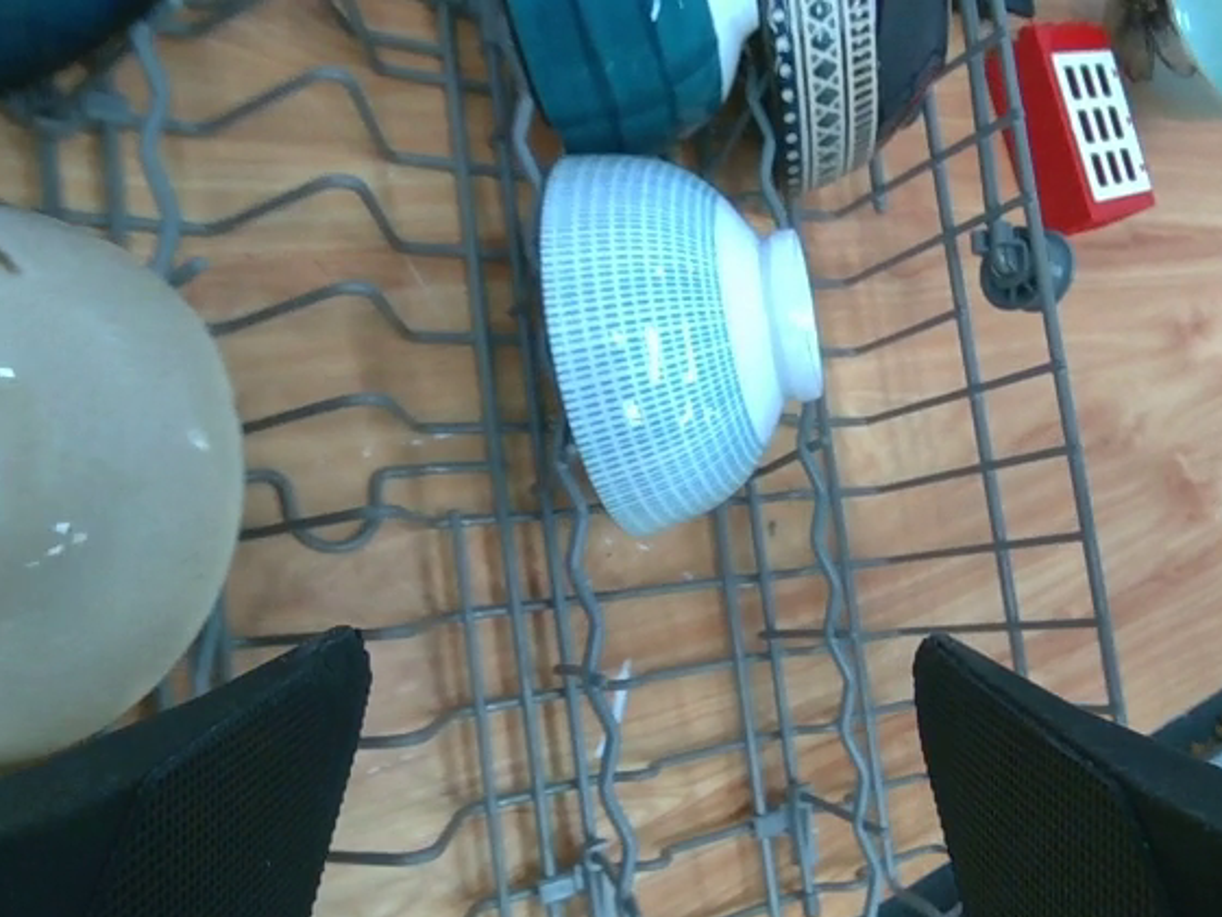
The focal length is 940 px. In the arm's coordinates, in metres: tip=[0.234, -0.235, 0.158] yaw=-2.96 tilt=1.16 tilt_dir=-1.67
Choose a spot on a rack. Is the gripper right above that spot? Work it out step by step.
Rack: at (471, 521)
Going straight down, the gripper lands at: (366, 677)
Error right in the picture ≈ 0.027 m
Error up in the picture ≈ 0.050 m
Picture right, in the arm's axes = (cos(yaw), sin(yaw)) = (cos(-2.96), sin(-2.96)) = (-0.984, -0.181)
Picture up, in the arm's axes = (-sin(yaw), cos(yaw)) = (0.181, -0.984)
Move = error right · picture right + error up · picture up = 0.027 · (-0.984, -0.181) + 0.050 · (0.181, -0.984) = (-0.018, -0.054) m
New position = tip + move = (0.234, -0.235) + (-0.018, -0.054) = (0.216, -0.289) m
Distance to move = √((-0.018)² + (-0.054)²) = 0.057 m
Lined up (within 0.02 m)? 0.057 ≥ 0.02, so no
